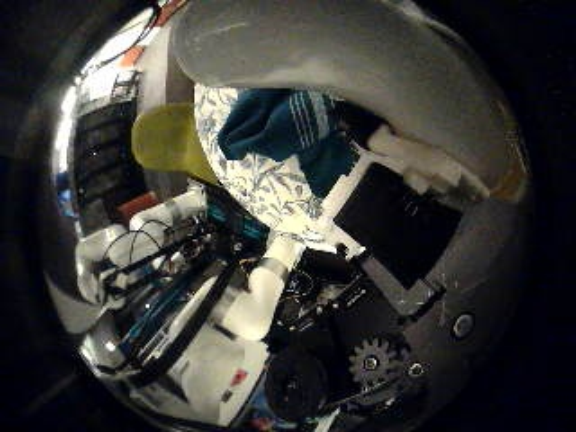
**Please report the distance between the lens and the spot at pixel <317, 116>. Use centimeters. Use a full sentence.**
In this image, the depth of the spot at pixel <317, 116> is roughly 15 centimeters.

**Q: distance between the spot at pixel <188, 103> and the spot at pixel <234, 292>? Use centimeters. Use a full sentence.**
The segment joining the spot at pixel <188, 103> and the spot at pixel <234, 292> has a length of 105 centimeters.

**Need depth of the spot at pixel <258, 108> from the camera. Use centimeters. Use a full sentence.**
In this image, the depth of the spot at pixel <258, 108> is roughly 17 centimeters.

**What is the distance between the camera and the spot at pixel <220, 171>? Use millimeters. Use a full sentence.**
The spot at pixel <220, 171> is at a depth of 395 millimeters.

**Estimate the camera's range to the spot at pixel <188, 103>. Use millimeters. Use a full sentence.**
From where the picture was taken, the spot at pixel <188, 103> is about 581 millimeters away.

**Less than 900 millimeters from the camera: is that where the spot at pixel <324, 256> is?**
no

